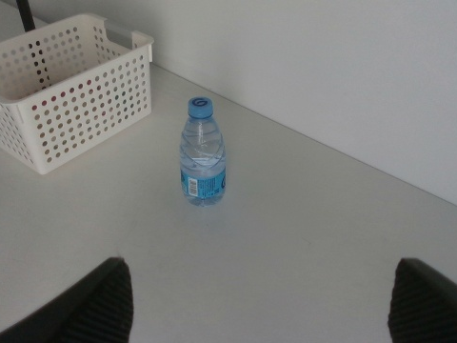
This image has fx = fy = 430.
Determine whether the bottle is wider than 10 centimetres. -> no
From where this photo was taken, how far away is the bottle in cm? Reply in plain English. -> Around 56.8 centimetres.
